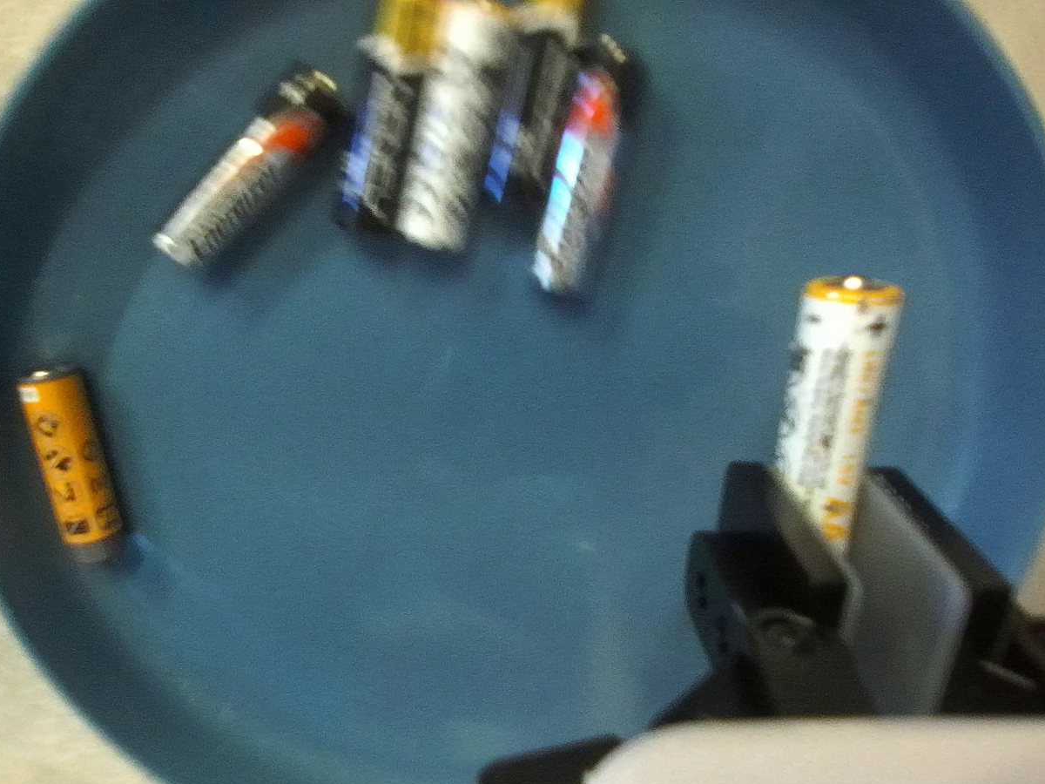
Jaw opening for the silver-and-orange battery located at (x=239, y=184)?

0.6 inches.

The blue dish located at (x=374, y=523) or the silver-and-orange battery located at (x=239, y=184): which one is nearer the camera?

The silver-and-orange battery.

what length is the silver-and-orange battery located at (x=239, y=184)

2.0 inches.

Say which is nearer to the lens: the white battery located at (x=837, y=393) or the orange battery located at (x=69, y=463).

The white battery.

